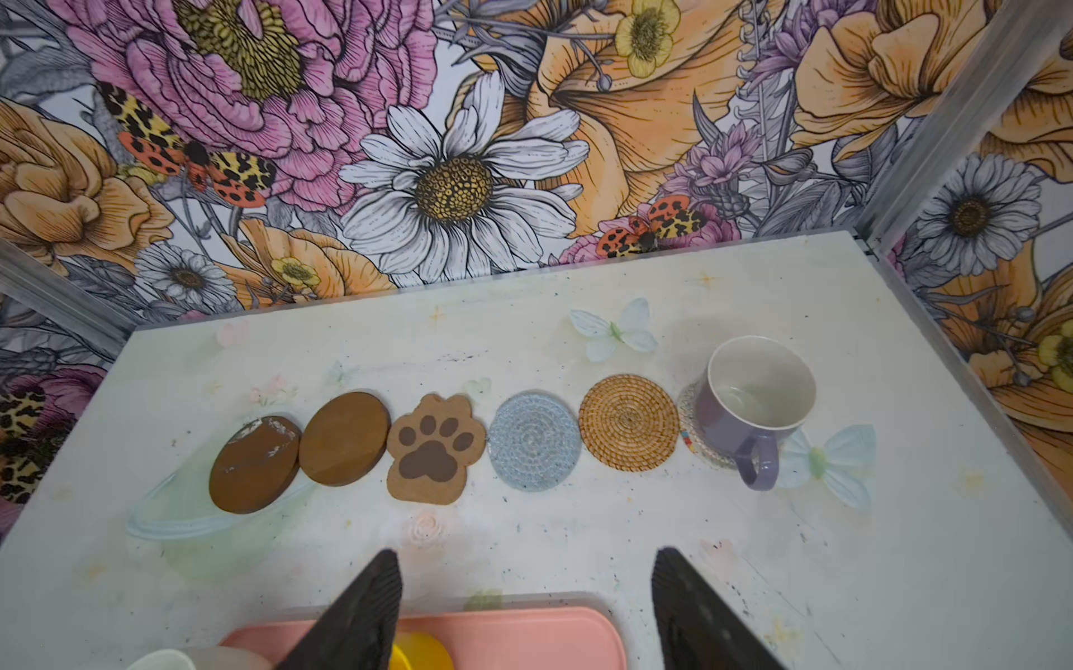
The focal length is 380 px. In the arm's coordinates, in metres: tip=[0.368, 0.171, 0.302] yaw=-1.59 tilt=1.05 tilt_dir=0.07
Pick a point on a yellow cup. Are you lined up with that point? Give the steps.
Yellow cup: pixel (411, 647)
Going straight down, the gripper lands at: (571, 603)
Gap right in the picture ≈ -0.117 m
Gap up in the picture ≈ -0.026 m
Picture right, in the arm's axes = (cos(yaw), sin(yaw)) = (cos(-1.59), sin(-1.59)) = (-0.019, -1.000)
Picture up, in the arm's axes = (-sin(yaw), cos(yaw)) = (1.000, -0.019)
Move = gap right × picture right + gap up × picture up = -0.117 × (-0.019, -1.000) + (-0.026) × (1.000, -0.019) = (-0.024, 0.117) m
New position = tip + move = (0.368, 0.171) + (-0.024, 0.117) = (0.344, 0.288) m
Distance to move = √((-0.024)² + 0.117²) = 0.119 m
Lined up (within 0.02 m)? 0.119 ≥ 0.02, so no
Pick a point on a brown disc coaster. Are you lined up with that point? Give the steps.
Brown disc coaster: pixel (627, 417)
Going straight down, the gripper lands at: (571, 603)
Gap right in the picture ≈ 0.075 m
Gap up in the picture ≈ 0.163 m
Picture right, in the arm's axes = (cos(yaw), sin(yaw)) = (cos(-1.59), sin(-1.59)) = (-0.019, -1.000)
Picture up, in the arm's axes = (-sin(yaw), cos(yaw)) = (1.000, -0.019)
Move = gap right × picture right + gap up × picture up = 0.075 × (-0.019, -1.000) + 0.163 × (1.000, -0.019) = (0.162, -0.078) m
New position = tip + move = (0.368, 0.171) + (0.162, -0.078) = (0.530, 0.093) m
Distance to move = √(0.162² + (-0.078)²) = 0.180 m
Lined up (within 0.02 m)? 0.180 ≥ 0.02, so no
